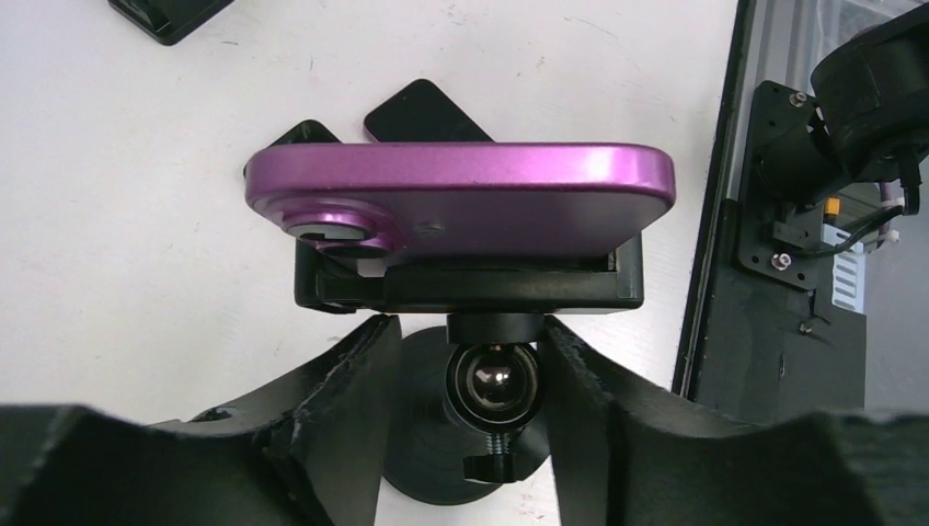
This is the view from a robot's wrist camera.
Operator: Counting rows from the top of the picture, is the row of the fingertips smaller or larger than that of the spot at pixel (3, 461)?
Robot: smaller
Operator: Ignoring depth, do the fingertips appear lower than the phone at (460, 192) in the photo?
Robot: yes
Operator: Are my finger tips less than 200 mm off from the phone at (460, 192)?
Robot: yes
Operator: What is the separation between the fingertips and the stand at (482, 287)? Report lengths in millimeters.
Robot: 36 mm
